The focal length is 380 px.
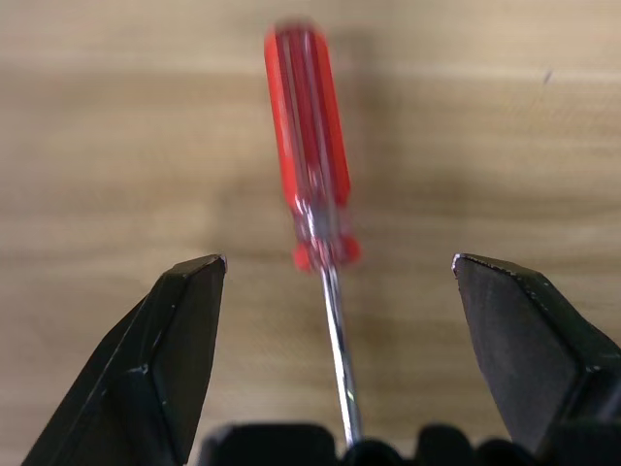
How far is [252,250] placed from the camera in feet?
0.444

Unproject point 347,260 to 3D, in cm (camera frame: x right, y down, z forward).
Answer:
(1.2, 0.8, 12.2)

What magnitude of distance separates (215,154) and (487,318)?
0.105m

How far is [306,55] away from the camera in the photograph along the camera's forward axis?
12.5 cm

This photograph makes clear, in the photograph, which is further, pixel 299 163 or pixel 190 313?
pixel 299 163

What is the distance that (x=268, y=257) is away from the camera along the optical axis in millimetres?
135

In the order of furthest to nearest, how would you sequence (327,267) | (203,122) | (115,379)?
(203,122), (327,267), (115,379)

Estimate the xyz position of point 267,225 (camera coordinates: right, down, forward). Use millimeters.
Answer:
(-15, -4, 137)

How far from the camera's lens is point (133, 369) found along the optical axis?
0.061m

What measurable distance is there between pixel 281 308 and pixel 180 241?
4.4 cm

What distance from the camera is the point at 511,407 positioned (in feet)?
0.256

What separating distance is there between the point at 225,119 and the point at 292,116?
3.2cm

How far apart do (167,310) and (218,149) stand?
0.281 feet

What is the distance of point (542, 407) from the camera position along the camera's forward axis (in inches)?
2.72

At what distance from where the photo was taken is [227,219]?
0.452 feet

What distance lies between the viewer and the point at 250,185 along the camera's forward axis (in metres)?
0.140

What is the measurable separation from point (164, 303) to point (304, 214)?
6.0 centimetres

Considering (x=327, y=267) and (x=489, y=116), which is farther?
(x=489, y=116)

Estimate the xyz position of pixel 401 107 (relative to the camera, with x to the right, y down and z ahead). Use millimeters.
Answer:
(35, -49, 145)

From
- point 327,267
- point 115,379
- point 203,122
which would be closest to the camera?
point 115,379

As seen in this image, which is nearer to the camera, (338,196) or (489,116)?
(338,196)

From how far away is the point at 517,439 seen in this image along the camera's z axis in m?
0.075

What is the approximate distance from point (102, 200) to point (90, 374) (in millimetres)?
95
